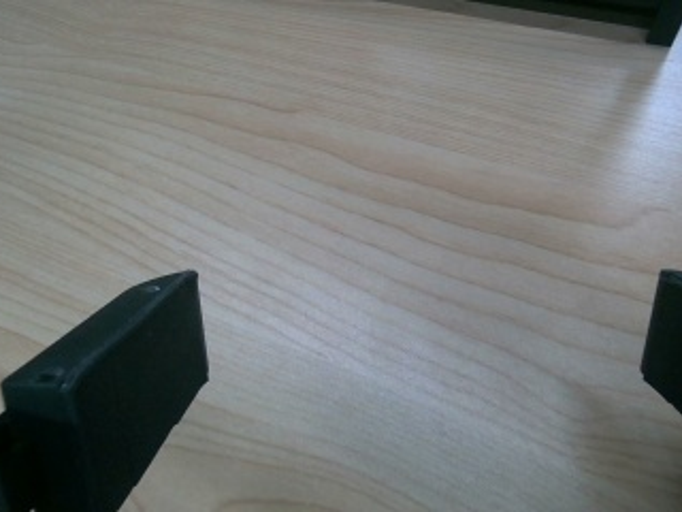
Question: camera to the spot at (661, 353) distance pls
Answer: The depth is 8.1 centimetres.

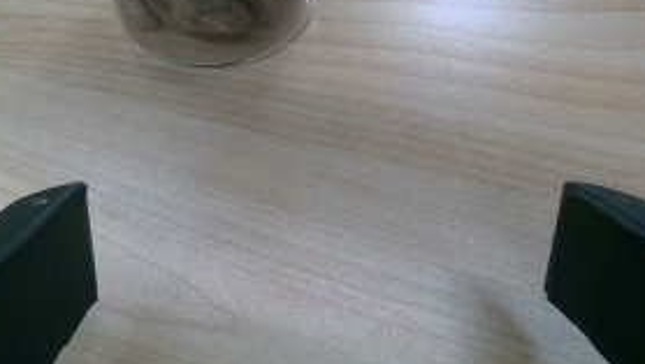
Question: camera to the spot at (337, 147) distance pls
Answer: The depth is 13.2 centimetres.

